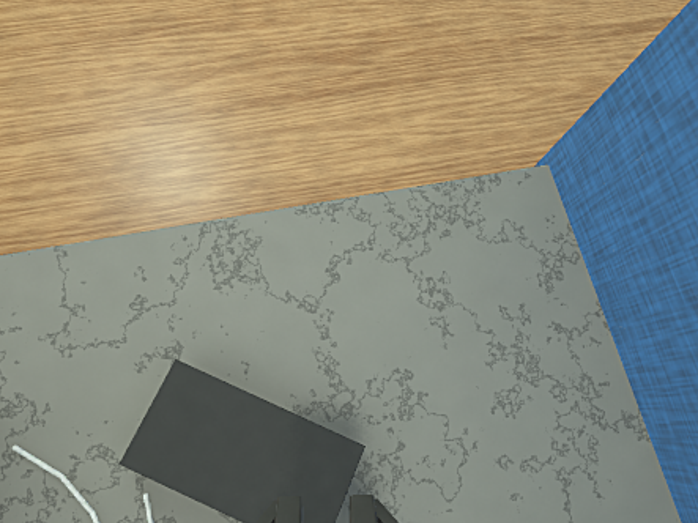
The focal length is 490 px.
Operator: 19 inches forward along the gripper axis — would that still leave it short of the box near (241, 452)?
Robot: no
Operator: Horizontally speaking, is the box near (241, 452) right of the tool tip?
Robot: no
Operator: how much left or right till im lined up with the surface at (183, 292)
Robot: 4.9 inches left
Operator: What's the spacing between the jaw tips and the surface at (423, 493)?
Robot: 12.5 inches
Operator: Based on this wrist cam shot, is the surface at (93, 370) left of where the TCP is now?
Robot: yes
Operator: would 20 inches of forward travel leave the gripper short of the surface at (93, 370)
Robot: no
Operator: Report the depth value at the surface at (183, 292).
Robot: 17.0 inches
